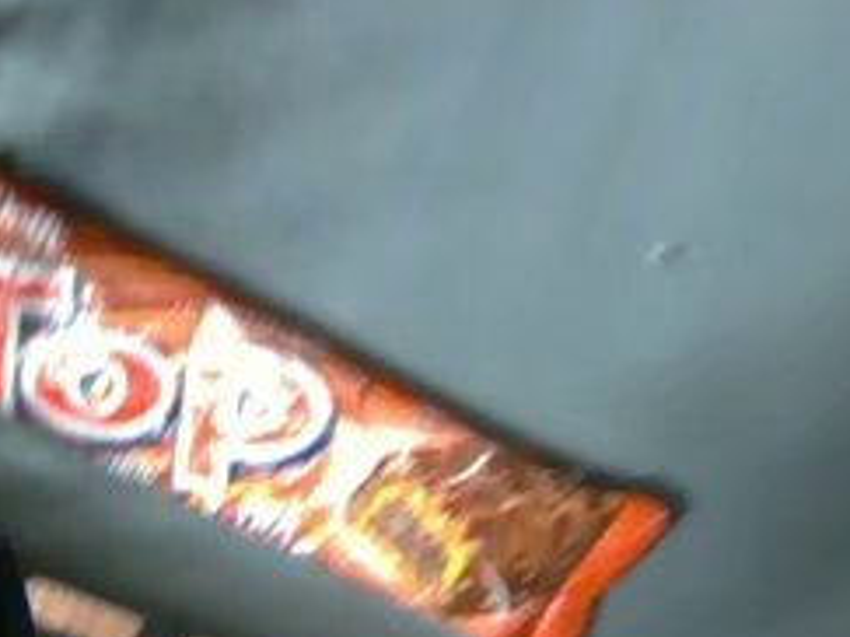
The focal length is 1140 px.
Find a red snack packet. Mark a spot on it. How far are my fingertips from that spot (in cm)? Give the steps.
Where the fingertips would meet: pixel (549, 603), depth ≈ 9.5 cm
Red snack packet: pixel (57, 320), depth ≈ 24.3 cm
Ahead = object depth - fingertip depth = 24.3 - 9.5 = 14.8 cm
Right of the fingertips ≈ -10.7 cm
Down from the fingertips ≈ -0.8 cm
Distance = √(ahead² + right² + down²) = √(14.8² + (-10.7)² + (-0.8)²) = 18.3 cm
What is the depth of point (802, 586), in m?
0.262
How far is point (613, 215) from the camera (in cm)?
25.8
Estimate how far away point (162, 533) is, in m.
0.255
